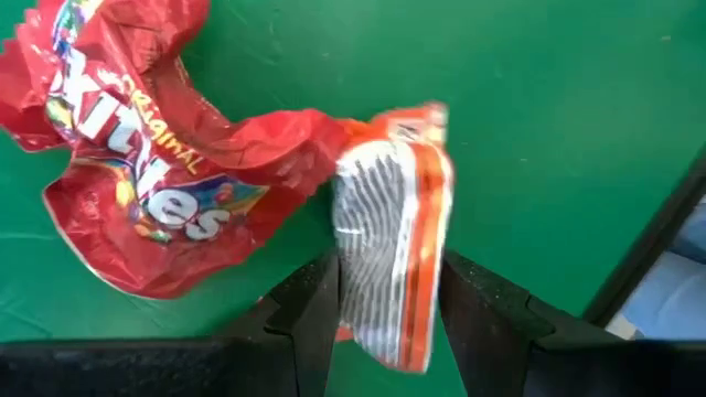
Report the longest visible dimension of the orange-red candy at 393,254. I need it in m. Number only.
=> 0.069
